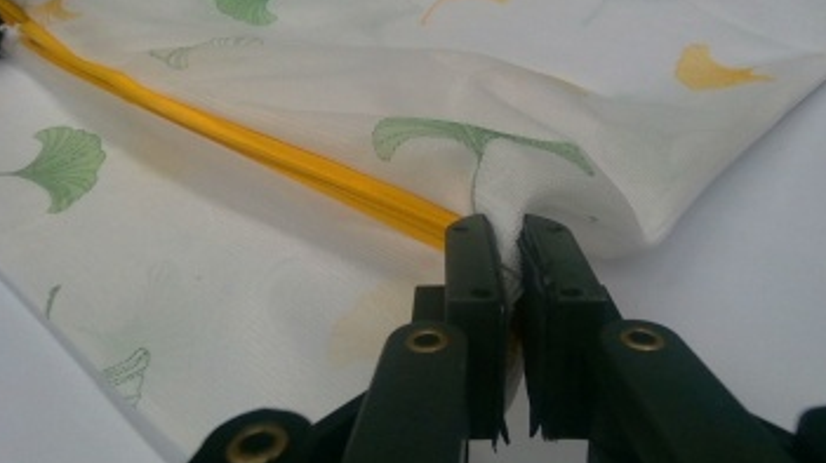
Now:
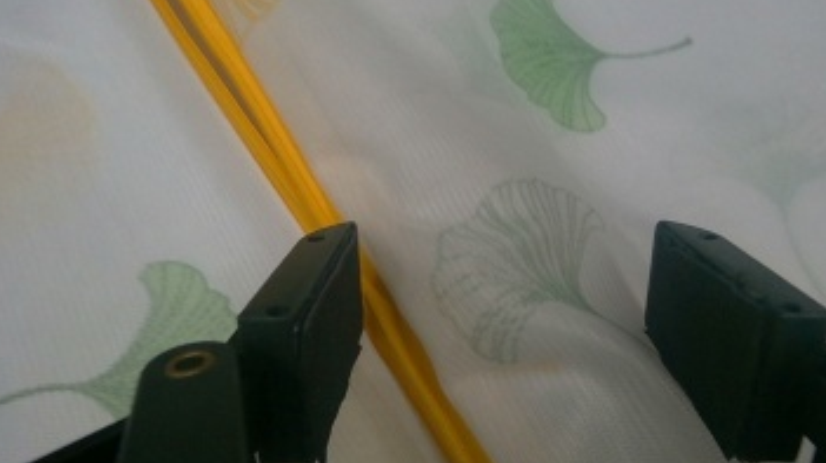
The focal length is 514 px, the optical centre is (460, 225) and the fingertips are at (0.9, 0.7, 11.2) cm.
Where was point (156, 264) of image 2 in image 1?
[47, 135]
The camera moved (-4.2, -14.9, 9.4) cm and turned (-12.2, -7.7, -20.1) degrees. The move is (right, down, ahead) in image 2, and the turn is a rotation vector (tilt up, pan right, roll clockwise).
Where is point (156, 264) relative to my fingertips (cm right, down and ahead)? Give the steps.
In image 1: (47, 135)
Lens distortion: small
With the camera's turn undone = (47, 135) rotated by (12.2, 7.7, 20.1) degrees = (192, -97)
Shift in y = -97 − 264 = -361 px
Pixels from centre = -97 − 225 = -322 px
Depth = (focal length × move down − pixels from centre × move ahead) ÷ shift = (514 × (-14.9) − (-322) × 9.4) ÷ (-361) = (-7658.6 − (-3026.8)) ÷ (-361) = -4631.8 ÷ (-361) = 12.8 cm
Right of the camera = (x − centre x) × depth ÷ focal length = (156 − 460) × 12.8 ÷ 514 = -7.6 cm
Down from the camera = (y − centre y) × depth ÷ focal length = (264 − 225) × 12.8 ÷ 514 = 1.0 cm
From the fingertips = (right, down, depth) − fingertips = (-7.6, 1.0, 12.8) − (0.9, 0.7, 11.2) = (-8.5, 0.3, 1.6) cm
Between the fingers? no
